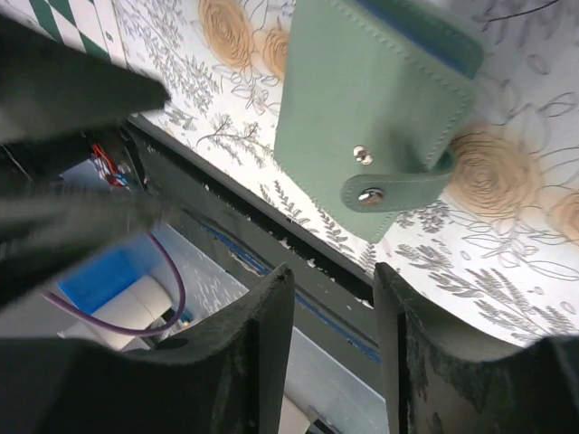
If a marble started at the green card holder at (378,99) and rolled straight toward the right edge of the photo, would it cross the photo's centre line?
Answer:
no
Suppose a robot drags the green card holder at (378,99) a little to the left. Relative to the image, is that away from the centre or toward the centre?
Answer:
toward the centre
